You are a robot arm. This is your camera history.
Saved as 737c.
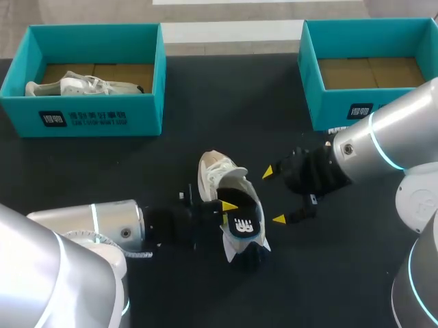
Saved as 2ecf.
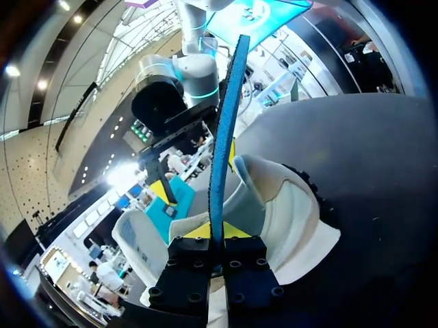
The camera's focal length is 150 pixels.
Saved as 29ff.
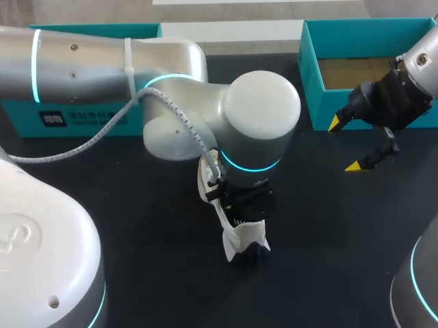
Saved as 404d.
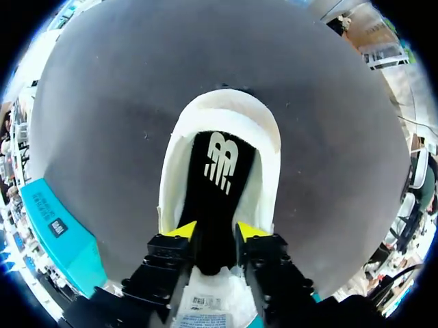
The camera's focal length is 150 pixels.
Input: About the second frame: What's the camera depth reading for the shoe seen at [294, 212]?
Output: Roughly 0.09 m.
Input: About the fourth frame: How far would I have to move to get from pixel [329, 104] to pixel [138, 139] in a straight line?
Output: Roughly 0.28 m.
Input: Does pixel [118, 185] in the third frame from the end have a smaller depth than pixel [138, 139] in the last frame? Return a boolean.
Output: False
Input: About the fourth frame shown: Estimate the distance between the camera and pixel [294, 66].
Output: Roughly 0.14 m.
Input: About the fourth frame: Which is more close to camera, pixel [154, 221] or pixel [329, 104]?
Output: Pixel [329, 104].
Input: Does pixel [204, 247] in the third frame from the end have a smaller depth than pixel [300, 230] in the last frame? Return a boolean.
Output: True
